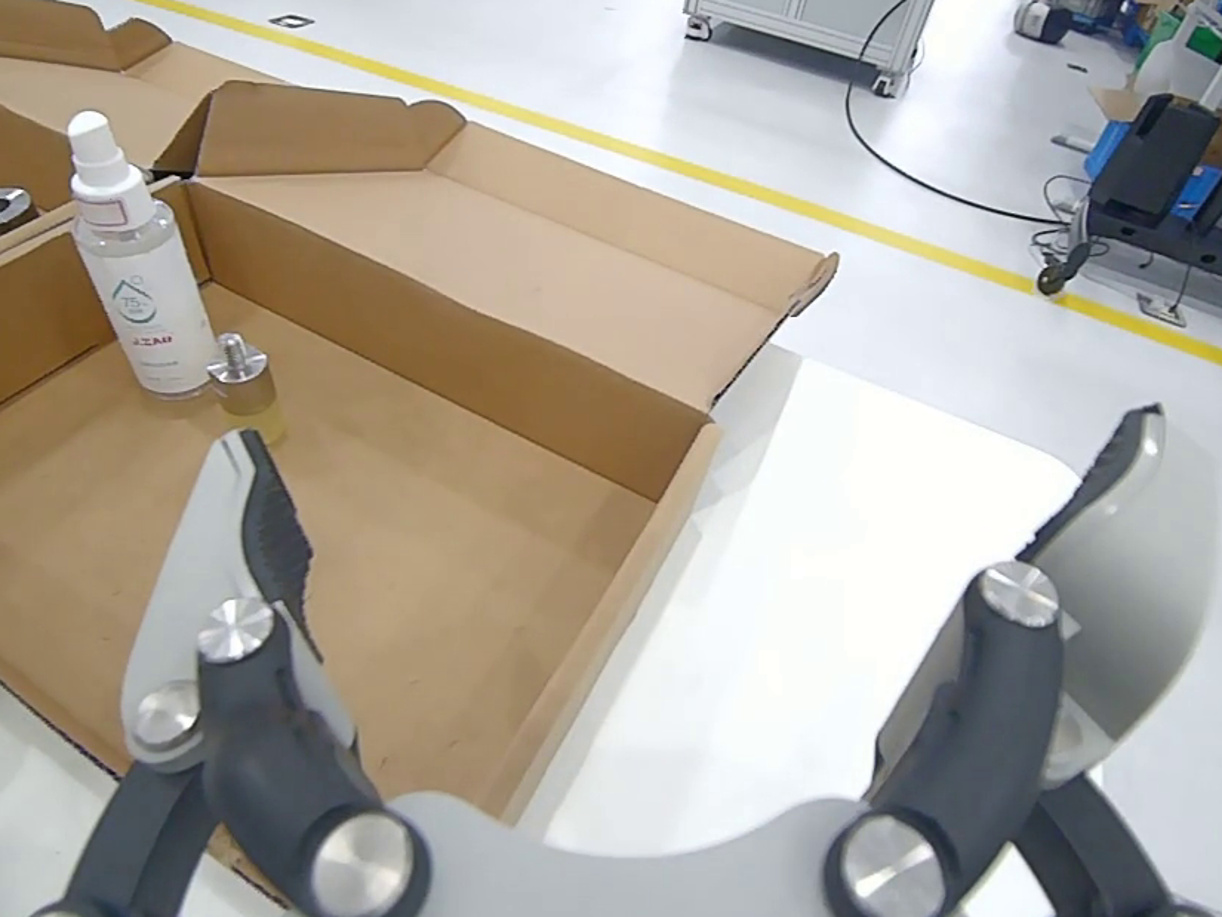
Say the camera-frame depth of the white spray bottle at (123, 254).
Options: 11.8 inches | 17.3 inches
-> 11.8 inches
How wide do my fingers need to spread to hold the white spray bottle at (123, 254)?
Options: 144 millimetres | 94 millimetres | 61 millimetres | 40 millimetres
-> 40 millimetres
